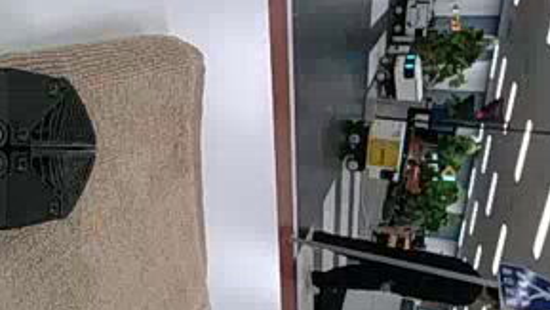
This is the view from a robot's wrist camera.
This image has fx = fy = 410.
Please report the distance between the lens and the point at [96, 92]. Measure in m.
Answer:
0.203 m
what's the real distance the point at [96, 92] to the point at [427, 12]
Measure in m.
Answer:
8.846 m
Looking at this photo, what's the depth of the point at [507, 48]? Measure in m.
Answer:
7.601 m
